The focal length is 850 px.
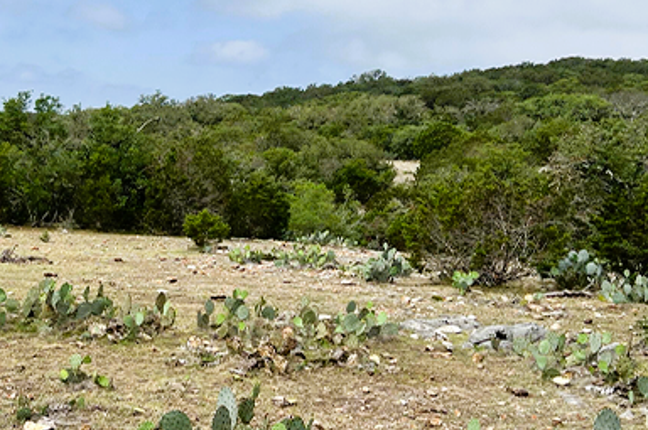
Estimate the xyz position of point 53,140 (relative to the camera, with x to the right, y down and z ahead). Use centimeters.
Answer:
(-991, -272, 3014)

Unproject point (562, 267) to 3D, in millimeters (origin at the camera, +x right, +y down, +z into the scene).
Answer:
(3869, 874, 14694)

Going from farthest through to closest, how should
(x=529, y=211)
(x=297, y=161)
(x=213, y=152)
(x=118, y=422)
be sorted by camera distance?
(x=297, y=161), (x=213, y=152), (x=529, y=211), (x=118, y=422)

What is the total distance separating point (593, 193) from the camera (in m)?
17.6

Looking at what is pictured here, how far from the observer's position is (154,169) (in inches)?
1042

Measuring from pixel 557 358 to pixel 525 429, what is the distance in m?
2.35

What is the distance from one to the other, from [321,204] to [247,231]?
2.37 meters

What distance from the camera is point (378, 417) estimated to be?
6783mm

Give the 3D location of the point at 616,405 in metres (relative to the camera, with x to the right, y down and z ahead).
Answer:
(2.44, 1.62, 7.57)

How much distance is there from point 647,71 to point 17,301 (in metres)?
79.8

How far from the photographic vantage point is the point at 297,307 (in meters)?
11.3

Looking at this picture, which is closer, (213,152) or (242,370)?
(242,370)

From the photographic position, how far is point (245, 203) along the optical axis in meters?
25.3

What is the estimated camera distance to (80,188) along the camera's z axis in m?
25.8

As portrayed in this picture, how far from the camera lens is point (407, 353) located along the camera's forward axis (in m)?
9.23

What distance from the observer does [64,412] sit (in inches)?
231

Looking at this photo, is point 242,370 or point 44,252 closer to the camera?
point 242,370

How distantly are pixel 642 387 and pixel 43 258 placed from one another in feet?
38.1

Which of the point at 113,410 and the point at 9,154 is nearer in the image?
the point at 113,410

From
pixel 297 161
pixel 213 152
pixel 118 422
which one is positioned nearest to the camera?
pixel 118 422

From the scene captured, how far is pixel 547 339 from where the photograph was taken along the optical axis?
29.3 ft

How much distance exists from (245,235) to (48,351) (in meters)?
17.6

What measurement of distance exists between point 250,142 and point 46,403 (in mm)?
38617
